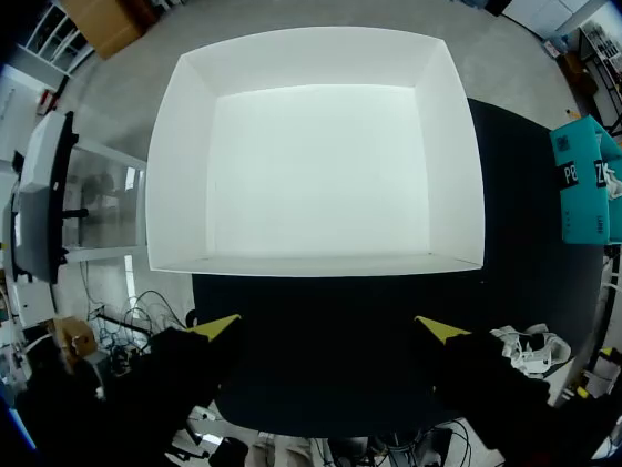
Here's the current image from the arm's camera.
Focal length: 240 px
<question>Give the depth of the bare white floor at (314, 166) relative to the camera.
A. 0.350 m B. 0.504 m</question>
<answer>A</answer>
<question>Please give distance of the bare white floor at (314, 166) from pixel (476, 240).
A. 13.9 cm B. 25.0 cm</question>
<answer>B</answer>
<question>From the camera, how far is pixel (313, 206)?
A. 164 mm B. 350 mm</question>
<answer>B</answer>
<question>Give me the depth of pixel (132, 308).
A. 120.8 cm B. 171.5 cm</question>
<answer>A</answer>
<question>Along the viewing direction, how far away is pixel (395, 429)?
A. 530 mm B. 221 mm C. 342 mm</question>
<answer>C</answer>
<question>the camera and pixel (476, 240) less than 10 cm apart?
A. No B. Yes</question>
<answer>A</answer>
